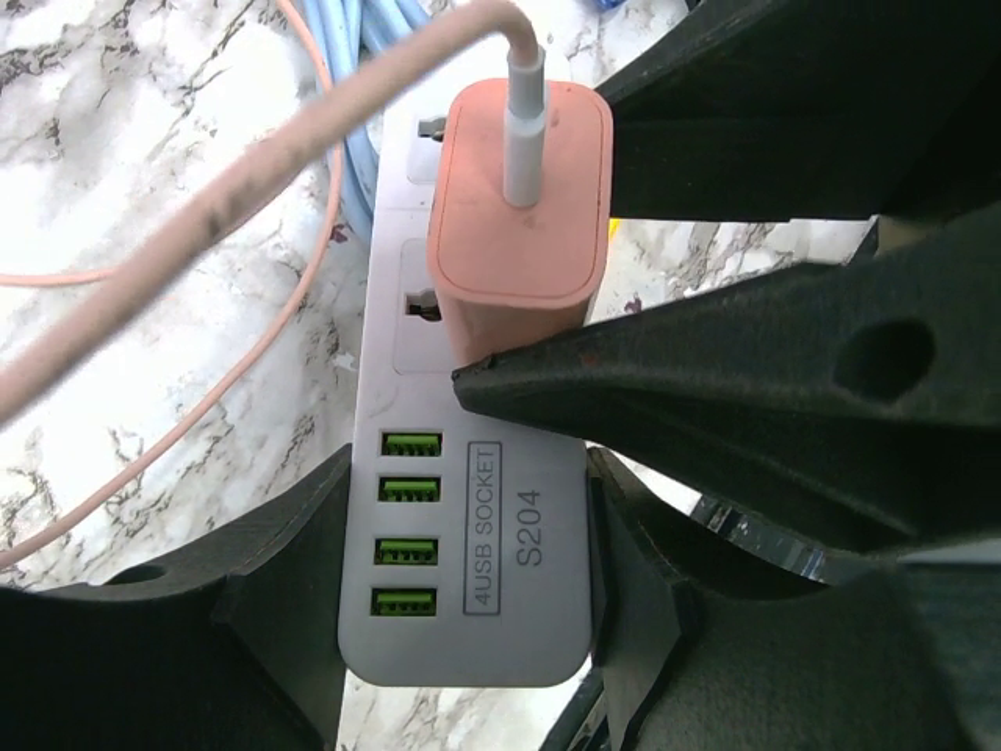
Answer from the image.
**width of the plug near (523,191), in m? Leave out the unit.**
0.027

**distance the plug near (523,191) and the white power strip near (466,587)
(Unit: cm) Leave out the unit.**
7.4

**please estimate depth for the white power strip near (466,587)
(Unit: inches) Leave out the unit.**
4.7

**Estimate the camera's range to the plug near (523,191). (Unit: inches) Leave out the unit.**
3.6

